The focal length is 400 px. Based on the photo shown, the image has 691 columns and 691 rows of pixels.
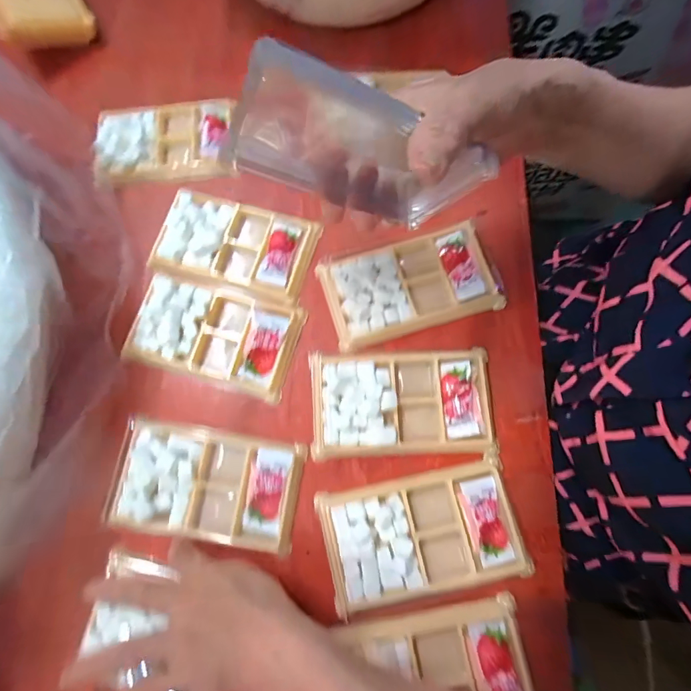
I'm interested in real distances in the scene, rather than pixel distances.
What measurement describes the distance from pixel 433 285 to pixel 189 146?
0.894ft

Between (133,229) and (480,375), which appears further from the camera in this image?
(133,229)

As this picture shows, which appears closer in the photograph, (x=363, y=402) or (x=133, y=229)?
(x=363, y=402)

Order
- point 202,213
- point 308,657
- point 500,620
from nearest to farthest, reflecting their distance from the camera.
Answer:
point 308,657 → point 500,620 → point 202,213

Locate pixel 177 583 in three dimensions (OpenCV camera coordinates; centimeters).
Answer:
(-11.4, 16.1, 26.7)

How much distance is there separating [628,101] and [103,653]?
48.7cm

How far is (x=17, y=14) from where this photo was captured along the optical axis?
381mm

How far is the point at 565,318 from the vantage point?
0.356 m

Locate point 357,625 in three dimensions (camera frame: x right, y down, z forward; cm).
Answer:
(0.8, 19.1, 27.4)

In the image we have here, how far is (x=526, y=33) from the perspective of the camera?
644mm

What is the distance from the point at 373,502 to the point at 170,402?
0.637 ft

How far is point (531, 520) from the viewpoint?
11.91 inches

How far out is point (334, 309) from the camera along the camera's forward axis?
0.326m

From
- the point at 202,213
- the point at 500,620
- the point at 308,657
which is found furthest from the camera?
the point at 202,213

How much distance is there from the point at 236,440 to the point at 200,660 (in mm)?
134

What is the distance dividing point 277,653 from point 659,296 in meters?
0.287

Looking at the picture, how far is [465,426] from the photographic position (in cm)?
30.5

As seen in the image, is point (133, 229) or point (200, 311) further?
point (133, 229)

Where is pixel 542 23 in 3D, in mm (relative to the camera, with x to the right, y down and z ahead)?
(299, -492, 623)

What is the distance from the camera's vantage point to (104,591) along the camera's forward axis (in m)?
0.268

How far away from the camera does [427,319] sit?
1.072 ft

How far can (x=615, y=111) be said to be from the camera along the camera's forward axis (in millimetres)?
251
